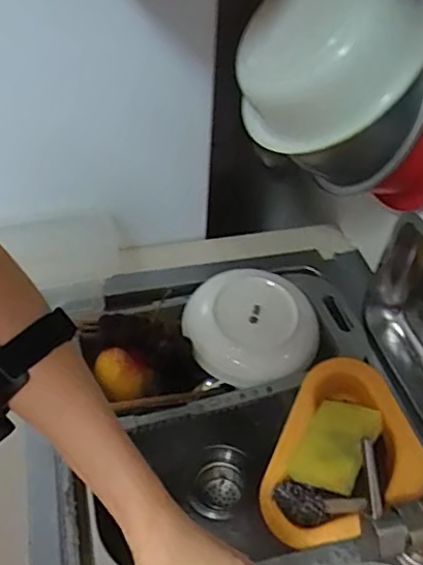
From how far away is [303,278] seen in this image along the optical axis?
96.0cm

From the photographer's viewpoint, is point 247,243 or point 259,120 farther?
point 247,243

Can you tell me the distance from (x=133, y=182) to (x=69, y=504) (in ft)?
1.54

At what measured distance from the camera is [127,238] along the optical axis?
94.8 centimetres

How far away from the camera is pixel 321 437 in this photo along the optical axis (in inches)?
27.27

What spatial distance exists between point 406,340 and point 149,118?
47.9cm

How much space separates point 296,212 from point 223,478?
2.404 ft

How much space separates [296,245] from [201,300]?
0.29 metres

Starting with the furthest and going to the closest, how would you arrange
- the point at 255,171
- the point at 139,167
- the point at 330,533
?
the point at 255,171, the point at 139,167, the point at 330,533

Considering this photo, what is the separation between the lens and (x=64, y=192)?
0.91 m

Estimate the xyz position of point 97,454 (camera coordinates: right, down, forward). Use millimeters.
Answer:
(-73, 111, 376)

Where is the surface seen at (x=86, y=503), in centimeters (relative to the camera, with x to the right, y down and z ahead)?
(-13.4, 23.6, 62.5)

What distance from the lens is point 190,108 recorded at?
0.80 meters

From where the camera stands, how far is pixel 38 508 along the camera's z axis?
610 millimetres

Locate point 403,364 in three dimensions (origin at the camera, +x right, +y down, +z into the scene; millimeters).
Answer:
(270, 116, 818)

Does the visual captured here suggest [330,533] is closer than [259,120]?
Yes

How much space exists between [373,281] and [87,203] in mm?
465

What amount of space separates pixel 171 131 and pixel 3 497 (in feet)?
1.68

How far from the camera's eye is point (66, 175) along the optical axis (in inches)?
34.98

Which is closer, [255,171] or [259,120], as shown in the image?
[259,120]

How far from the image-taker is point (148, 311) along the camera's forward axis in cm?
84.4

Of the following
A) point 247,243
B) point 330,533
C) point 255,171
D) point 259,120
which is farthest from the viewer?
point 255,171

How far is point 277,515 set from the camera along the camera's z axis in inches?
26.58
